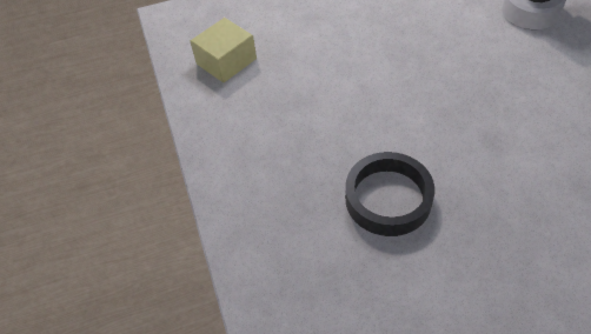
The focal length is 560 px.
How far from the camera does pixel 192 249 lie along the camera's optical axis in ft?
5.063

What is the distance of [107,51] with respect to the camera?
6.750ft

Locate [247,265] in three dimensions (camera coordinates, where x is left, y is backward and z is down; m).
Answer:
(0.050, -0.581, 0.103)

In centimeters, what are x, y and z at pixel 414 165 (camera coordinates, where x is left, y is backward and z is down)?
(-13.2, -61.4, -0.2)

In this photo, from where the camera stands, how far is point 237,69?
747 millimetres

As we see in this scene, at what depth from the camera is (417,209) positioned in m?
0.580

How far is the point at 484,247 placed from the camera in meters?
0.575

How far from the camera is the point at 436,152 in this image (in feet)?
2.142

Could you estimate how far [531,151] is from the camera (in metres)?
0.645

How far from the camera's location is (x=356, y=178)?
60.9 centimetres

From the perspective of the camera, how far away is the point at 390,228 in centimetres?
57.7
